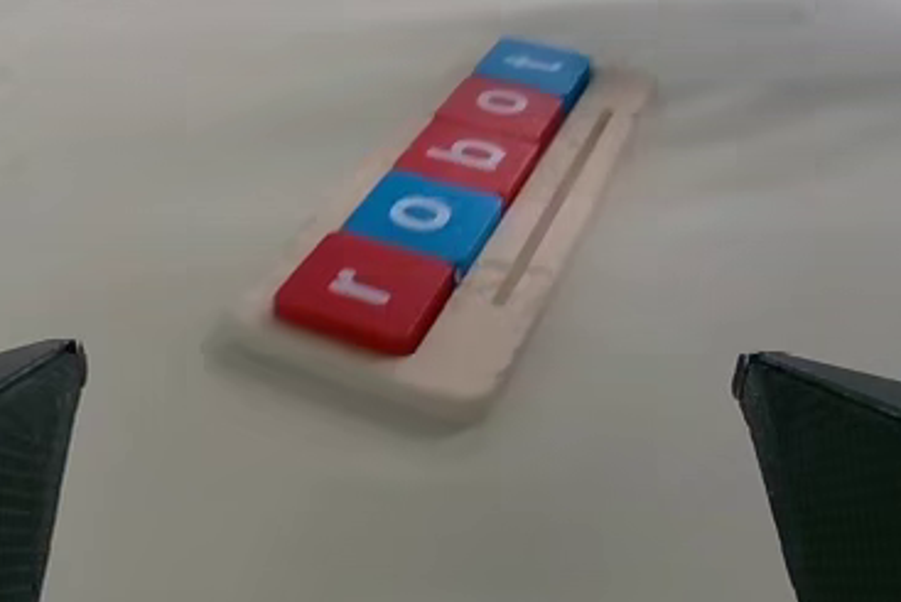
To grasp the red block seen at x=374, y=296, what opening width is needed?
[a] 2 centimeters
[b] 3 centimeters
b

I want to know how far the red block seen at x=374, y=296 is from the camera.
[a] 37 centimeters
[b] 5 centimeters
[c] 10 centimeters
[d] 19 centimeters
d

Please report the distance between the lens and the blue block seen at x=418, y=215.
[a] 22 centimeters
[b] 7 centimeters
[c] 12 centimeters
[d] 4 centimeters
a

